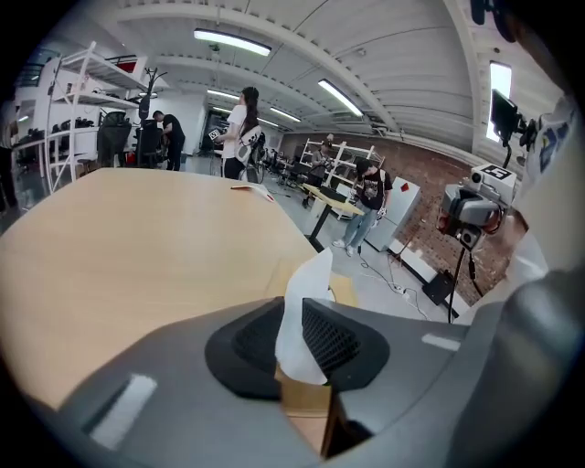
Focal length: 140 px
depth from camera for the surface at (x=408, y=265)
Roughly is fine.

Approximately 2.1 m

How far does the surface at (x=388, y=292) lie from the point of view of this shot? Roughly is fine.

Approximately 1.3 m

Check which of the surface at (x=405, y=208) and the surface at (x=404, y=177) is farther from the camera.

The surface at (x=404, y=177)

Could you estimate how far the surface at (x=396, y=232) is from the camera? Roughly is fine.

Approximately 2.1 m

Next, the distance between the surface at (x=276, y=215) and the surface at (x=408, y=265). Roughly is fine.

Approximately 2.8 m

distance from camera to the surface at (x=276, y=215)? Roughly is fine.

Approximately 0.5 m

